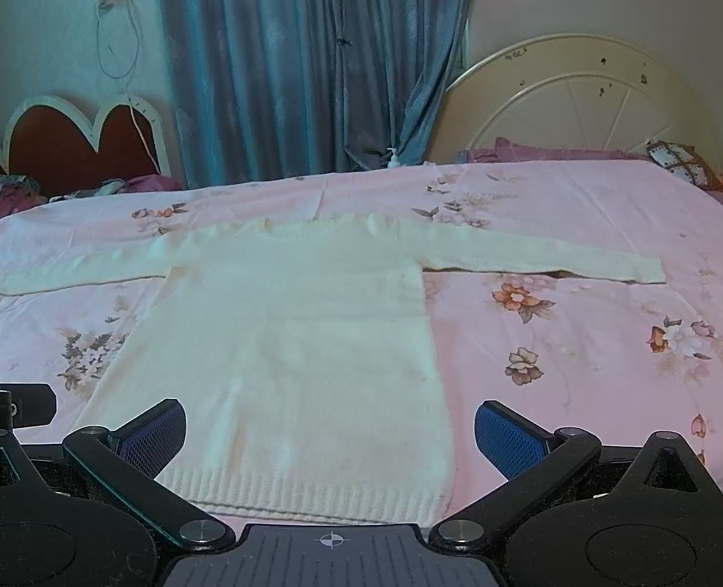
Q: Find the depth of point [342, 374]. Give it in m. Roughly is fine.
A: The camera is separated from point [342, 374] by 0.45 m.
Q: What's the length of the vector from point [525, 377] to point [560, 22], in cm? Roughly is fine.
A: From point [525, 377] to point [560, 22] it is 200 cm.
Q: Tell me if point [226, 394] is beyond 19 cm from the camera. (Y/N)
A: Y
